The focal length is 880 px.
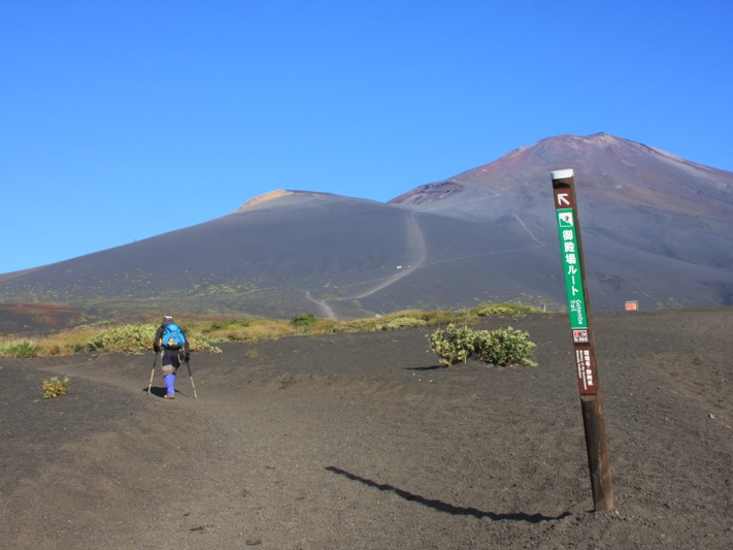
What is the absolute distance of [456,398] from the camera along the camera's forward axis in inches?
470

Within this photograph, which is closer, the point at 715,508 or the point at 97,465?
the point at 715,508

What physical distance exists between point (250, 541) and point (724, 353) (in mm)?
13037

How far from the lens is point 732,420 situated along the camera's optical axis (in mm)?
9967

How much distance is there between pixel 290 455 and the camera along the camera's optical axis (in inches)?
349

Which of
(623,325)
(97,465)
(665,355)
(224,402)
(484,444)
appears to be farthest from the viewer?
(623,325)

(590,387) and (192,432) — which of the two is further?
(192,432)

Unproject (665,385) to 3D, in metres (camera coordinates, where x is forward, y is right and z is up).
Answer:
(12.29, 4.21, -1.55)

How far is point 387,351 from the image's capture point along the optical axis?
19.4 m

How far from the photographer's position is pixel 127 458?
7.81 metres

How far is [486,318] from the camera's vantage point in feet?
99.3

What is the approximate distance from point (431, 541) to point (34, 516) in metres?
2.67

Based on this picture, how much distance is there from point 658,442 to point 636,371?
5850 mm

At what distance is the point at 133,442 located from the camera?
838cm

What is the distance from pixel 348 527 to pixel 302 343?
54.9 feet

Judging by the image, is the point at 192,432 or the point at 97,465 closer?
the point at 97,465

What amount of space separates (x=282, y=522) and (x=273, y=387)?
8.75 meters

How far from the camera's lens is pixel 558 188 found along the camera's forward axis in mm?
5427

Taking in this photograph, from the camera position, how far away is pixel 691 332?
67.8 feet

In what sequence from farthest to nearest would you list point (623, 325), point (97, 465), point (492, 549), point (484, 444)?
point (623, 325) > point (484, 444) > point (97, 465) > point (492, 549)

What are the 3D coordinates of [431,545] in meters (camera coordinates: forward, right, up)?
(5.57, 0.41, -1.71)

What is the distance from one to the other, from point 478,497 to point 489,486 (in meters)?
0.34

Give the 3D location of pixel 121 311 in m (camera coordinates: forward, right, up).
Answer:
(55.59, -15.43, -2.27)
